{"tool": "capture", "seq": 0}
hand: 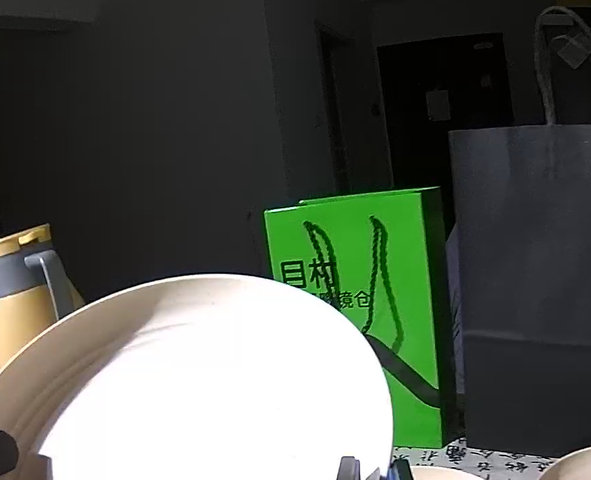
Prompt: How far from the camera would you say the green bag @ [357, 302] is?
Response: ~0.51 m

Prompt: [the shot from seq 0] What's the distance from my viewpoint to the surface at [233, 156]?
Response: ~2.90 m

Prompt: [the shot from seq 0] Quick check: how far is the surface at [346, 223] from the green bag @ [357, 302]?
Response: ~0.08 m

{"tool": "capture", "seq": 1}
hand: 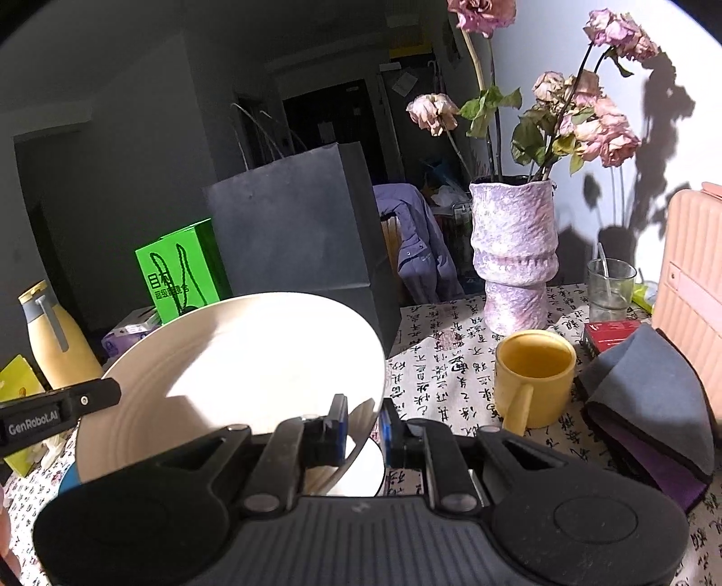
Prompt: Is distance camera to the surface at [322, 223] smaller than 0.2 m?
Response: No

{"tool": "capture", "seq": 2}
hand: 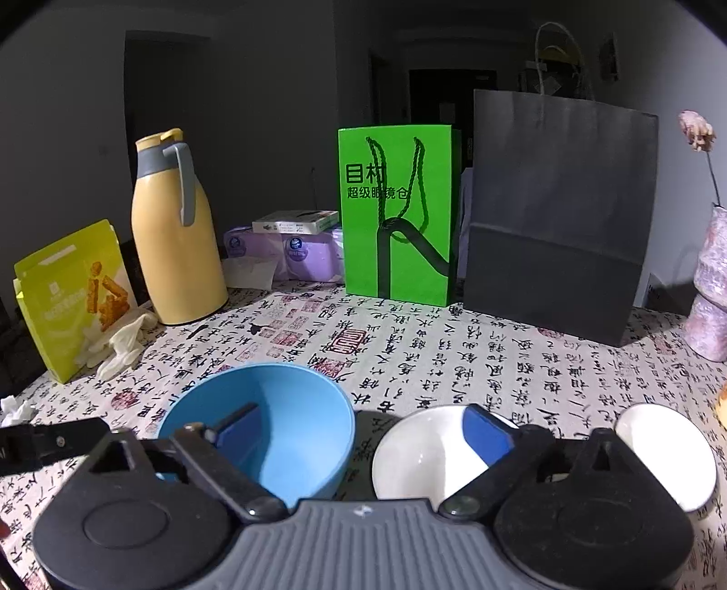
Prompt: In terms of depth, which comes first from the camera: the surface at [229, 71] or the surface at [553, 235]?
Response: The surface at [553, 235]

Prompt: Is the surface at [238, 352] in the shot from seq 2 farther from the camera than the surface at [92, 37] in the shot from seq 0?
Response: No

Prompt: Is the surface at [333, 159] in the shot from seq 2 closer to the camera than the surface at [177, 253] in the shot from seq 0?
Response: Yes

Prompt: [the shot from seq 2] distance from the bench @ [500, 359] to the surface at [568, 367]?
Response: ~0.09 m

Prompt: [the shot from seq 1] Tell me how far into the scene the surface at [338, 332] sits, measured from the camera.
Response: ~0.20 m

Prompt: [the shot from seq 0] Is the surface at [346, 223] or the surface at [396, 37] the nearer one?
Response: The surface at [346, 223]

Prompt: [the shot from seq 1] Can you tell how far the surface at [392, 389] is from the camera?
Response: ~0.46 m

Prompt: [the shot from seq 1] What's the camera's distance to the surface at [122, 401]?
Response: ~0.17 m

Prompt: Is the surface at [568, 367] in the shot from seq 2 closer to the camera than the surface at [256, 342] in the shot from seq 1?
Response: No

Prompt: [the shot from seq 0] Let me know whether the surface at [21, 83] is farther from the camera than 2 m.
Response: Yes

